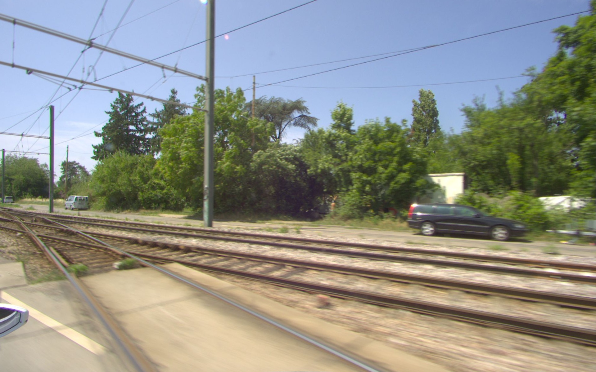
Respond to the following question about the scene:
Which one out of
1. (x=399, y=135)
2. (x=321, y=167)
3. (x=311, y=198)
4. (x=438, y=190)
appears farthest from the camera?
(x=311, y=198)

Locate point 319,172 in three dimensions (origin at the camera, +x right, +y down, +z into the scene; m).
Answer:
(1.55, -1.37, 22.36)

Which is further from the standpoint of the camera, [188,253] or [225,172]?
[225,172]

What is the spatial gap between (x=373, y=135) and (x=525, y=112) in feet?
26.4

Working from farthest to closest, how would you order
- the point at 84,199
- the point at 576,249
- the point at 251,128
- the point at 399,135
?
the point at 84,199 → the point at 251,128 → the point at 399,135 → the point at 576,249

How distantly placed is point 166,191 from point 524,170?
3172cm

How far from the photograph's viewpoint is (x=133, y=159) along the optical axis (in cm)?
3532

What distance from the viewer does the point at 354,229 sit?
657 inches

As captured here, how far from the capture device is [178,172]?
935 inches

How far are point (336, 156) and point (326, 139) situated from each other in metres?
1.51

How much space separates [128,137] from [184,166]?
33901 mm

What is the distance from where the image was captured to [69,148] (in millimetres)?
61371

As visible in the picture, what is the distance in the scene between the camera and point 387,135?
1895cm

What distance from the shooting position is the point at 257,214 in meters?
23.3

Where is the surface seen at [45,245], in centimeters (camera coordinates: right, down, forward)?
(-790, 163, 951)

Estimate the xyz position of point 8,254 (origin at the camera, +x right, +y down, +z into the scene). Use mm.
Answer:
(-7779, 1628, 8182)

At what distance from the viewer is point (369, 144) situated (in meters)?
18.7

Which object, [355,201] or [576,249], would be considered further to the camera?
[355,201]

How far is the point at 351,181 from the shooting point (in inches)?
831

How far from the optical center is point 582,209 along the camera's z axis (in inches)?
535

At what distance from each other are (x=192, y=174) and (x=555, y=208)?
898 inches

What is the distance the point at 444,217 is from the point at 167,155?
20611mm

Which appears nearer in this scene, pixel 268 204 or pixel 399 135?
pixel 399 135
